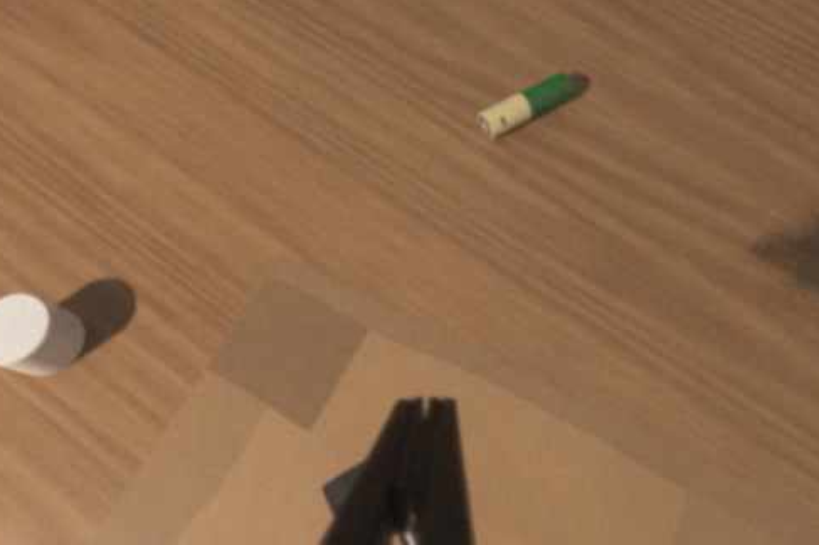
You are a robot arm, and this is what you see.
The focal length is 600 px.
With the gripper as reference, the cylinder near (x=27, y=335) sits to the left.
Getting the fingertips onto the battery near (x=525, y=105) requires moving 3 cm right, 7 cm up and 20 cm forward.
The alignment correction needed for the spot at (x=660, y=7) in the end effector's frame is 12 cm right and 12 cm up.
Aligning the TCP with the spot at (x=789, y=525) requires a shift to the right.
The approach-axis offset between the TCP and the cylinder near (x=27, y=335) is 12 cm.
